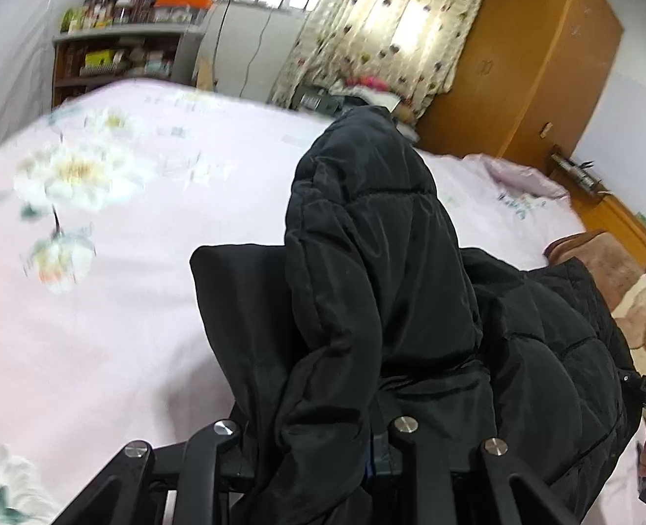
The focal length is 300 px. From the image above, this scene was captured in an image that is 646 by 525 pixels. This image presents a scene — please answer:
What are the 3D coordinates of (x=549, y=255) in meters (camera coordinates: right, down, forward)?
(0.731, -0.040, 0.778)

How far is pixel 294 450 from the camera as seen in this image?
2.64 inches

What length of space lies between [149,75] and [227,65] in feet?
1.678

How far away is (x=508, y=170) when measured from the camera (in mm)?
1038

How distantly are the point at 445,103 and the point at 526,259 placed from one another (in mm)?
1286

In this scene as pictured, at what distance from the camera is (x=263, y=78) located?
1475mm

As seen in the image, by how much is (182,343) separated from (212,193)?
0.225 metres

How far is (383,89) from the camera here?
1414 mm

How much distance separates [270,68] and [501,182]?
132.1cm

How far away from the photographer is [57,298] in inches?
6.91

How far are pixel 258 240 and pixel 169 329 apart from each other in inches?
6.09

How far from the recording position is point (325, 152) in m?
0.115

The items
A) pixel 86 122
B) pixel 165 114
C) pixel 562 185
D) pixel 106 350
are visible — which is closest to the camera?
pixel 106 350

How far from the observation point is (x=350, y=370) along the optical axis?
0.077 meters

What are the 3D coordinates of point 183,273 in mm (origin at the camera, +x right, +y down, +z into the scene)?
(-128, 8, 260)

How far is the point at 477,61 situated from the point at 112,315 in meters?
1.895

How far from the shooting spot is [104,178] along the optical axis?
301 mm

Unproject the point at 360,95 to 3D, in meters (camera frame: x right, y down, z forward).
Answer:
(0.198, -0.861, 1.380)

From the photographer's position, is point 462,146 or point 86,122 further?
point 462,146

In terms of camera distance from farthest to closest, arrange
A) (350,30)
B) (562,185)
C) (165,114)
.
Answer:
(350,30)
(562,185)
(165,114)

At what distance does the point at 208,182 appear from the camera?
15.29 inches

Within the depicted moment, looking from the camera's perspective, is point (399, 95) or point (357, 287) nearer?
point (357, 287)

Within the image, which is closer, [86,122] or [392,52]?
[86,122]
